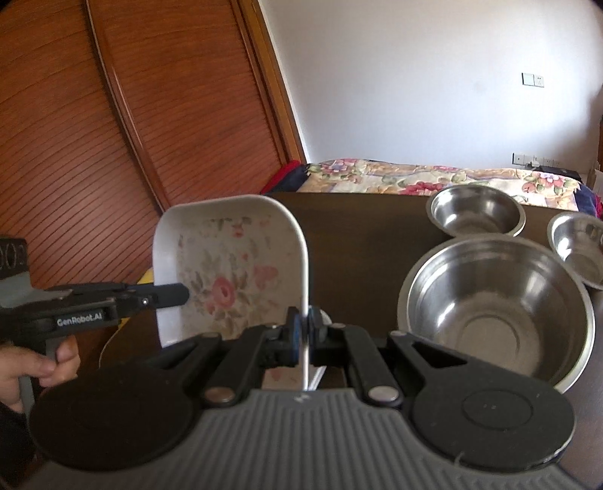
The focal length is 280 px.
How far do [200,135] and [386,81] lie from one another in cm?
144.7

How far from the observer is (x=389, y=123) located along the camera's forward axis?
1.895 m

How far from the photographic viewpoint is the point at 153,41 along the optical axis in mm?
670

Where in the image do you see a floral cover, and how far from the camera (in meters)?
[433,177], 1.161 meters

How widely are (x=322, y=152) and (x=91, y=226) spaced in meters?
2.032

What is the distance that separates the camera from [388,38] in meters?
1.456

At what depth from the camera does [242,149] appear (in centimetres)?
114.2

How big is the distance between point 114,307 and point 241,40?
131.2 centimetres

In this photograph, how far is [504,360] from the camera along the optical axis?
0.563 ft

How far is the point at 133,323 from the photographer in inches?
14.05

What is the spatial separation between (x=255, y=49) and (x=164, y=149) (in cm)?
68.3

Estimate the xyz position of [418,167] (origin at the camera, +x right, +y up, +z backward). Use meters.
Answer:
(0.571, 0.397, -1.267)

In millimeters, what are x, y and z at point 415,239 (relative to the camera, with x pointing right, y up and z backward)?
(139, 10, -331)

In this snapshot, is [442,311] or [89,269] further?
[89,269]

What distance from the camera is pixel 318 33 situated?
1652mm

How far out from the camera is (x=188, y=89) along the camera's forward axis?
856 millimetres

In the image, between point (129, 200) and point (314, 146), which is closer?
point (129, 200)

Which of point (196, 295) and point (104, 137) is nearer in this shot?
point (196, 295)
